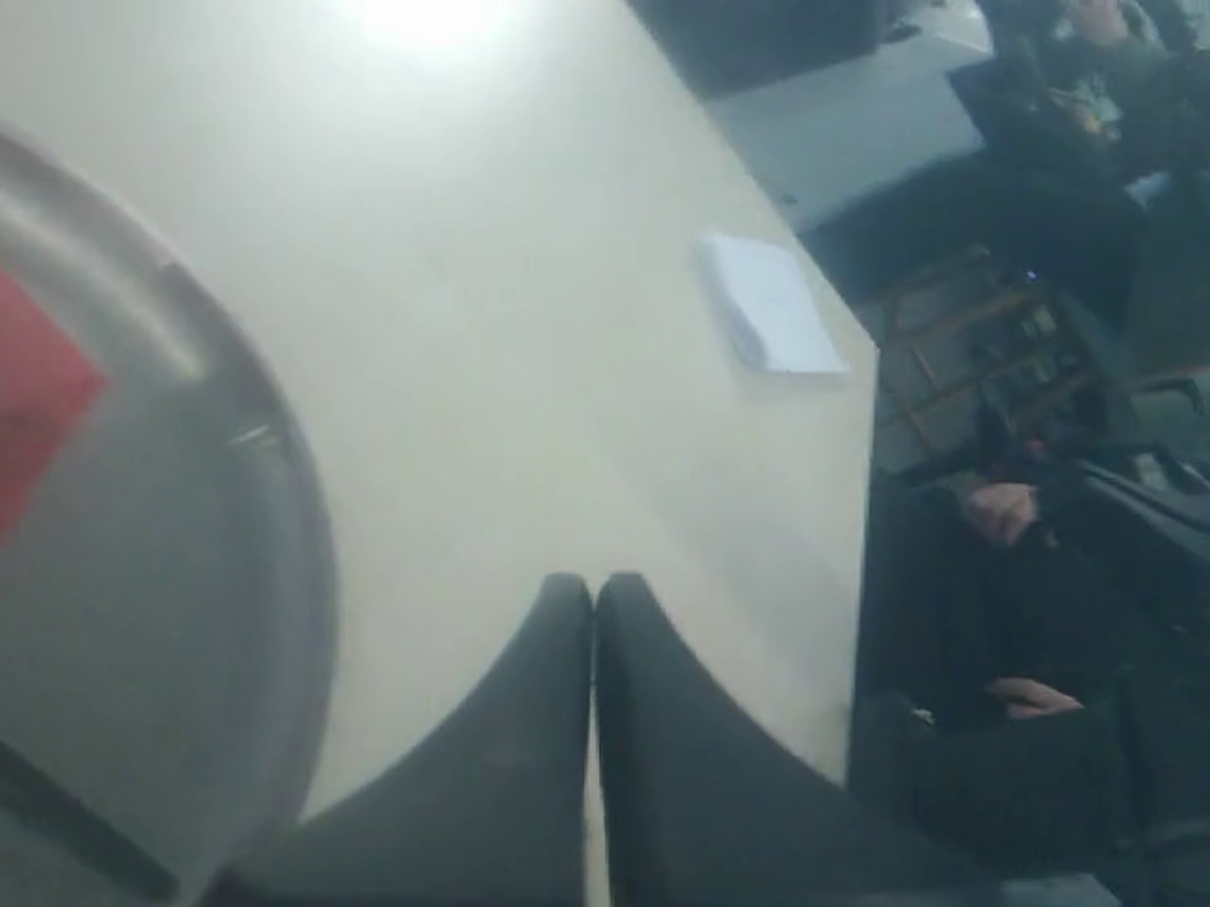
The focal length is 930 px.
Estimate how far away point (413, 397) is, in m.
0.367
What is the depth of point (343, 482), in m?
0.328
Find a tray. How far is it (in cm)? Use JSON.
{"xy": [208, 567], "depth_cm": 27.8}
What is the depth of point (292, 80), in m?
0.403
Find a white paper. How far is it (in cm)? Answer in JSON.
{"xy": [770, 303], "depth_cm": 62.9}
